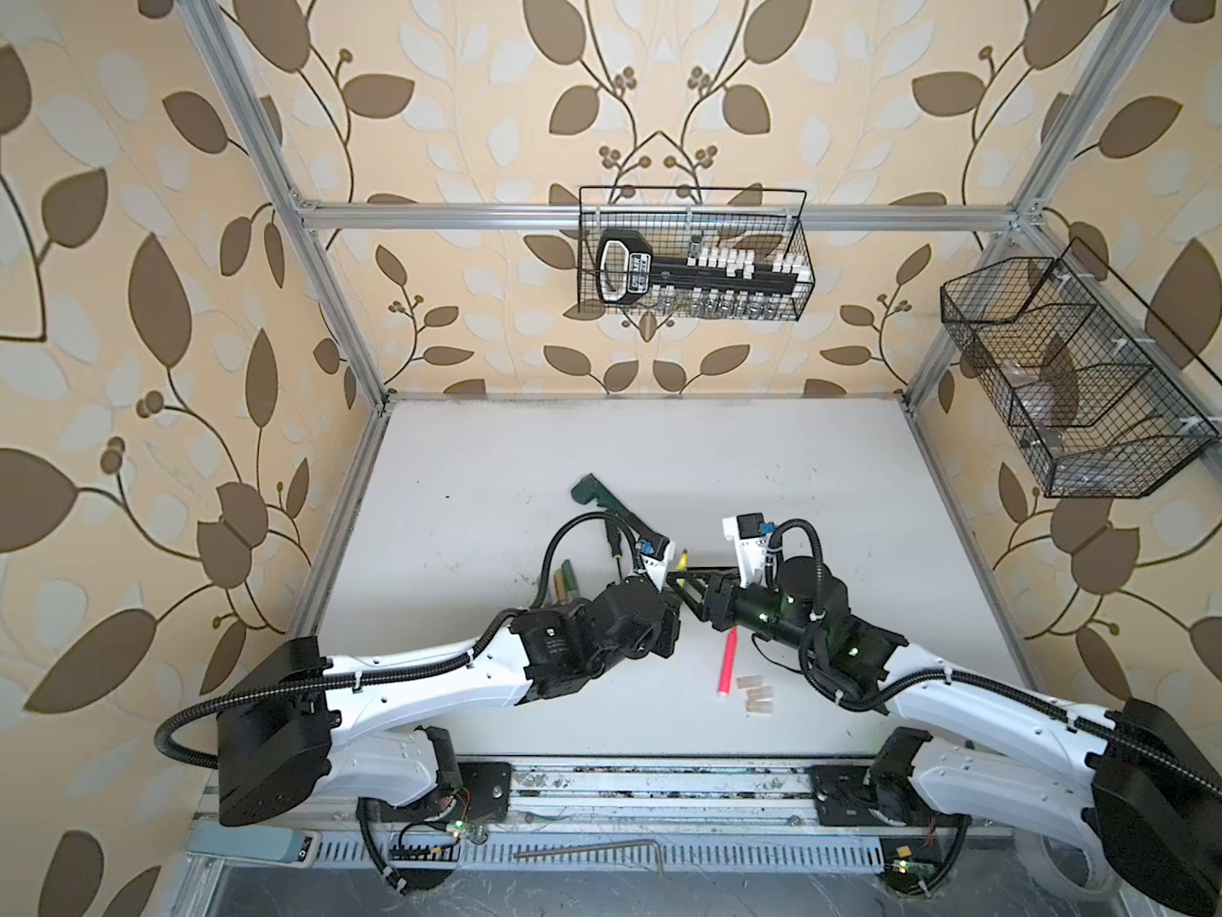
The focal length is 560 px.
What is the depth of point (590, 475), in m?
1.074
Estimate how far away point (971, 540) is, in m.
1.053
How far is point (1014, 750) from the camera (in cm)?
48.7
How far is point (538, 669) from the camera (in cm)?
55.0
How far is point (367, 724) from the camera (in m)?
0.441
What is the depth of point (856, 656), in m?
0.604
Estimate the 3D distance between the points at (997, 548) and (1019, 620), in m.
0.124
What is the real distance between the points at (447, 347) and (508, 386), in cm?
15.6
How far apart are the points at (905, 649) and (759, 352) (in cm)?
72.4
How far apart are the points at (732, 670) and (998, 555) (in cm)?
54.3
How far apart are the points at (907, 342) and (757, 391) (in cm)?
31.3
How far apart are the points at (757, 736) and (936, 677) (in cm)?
34.2
